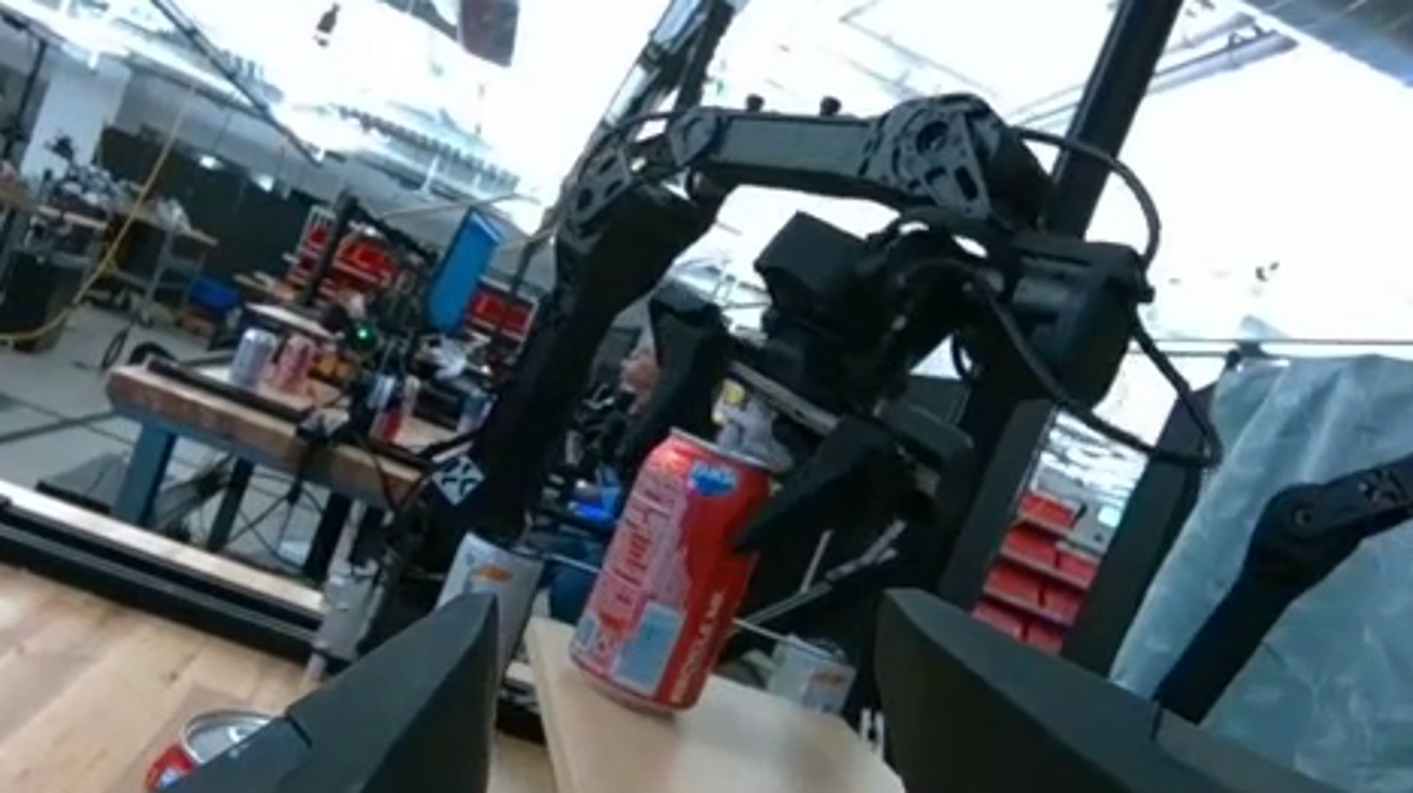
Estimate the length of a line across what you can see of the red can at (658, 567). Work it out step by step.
True size ≈ 6.7 cm
Edge pixels: (608, 547), (740, 600)
Size in pixels = √((740 − 608)² + (600 − 547)²) = 142 px
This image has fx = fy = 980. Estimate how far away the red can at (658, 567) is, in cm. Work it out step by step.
Distance from the camera = focal length × true size / size in pixels = 980 × 6.7 / 142 = 46.2 cm
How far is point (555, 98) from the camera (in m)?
5.24
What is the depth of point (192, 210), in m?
5.29
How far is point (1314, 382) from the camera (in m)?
2.32
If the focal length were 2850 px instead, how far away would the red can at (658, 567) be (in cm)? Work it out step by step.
Distance from the camera = focal length × true size / size in pixels = 2850 × 6.7 / 142 = 134.5 cm
